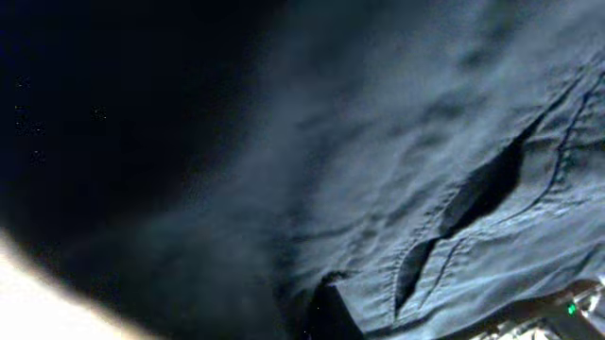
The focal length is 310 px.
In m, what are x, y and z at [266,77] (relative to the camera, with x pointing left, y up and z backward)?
(0.007, 0.019, -0.062)

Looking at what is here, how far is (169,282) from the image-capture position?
82mm

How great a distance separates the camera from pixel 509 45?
85 millimetres

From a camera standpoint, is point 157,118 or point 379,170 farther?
point 379,170

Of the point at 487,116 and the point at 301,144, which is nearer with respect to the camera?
the point at 301,144

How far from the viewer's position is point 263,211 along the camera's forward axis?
3.32 inches

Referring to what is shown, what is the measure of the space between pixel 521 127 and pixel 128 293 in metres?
0.14

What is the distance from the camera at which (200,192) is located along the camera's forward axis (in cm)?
7.2

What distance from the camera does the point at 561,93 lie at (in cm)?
10.8

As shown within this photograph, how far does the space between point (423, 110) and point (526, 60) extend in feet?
0.12

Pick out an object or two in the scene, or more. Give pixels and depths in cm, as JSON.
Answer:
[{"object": "navy cloth", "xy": [425, 142], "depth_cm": 9.8}]

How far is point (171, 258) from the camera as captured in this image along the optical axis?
79mm

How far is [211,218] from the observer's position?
0.255ft

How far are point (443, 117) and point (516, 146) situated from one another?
0.05 metres

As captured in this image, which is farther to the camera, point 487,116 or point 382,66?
point 487,116

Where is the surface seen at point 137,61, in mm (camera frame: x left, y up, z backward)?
(28, 18, -51)

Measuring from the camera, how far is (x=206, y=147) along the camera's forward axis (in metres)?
0.07

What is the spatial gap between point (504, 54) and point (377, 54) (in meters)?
0.04
